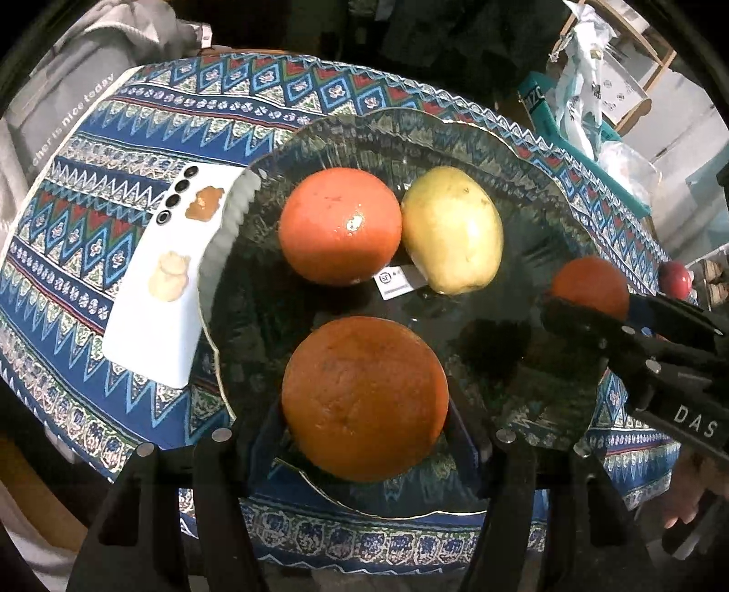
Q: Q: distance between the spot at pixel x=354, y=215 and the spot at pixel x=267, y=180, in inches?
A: 3.3
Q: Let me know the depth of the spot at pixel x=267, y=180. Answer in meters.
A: 0.167
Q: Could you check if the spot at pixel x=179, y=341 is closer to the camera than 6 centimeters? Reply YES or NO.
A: NO
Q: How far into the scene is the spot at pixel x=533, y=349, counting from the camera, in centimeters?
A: 16.5
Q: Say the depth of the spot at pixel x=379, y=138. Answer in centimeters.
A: 17.2
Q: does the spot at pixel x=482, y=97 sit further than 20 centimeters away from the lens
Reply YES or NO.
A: YES
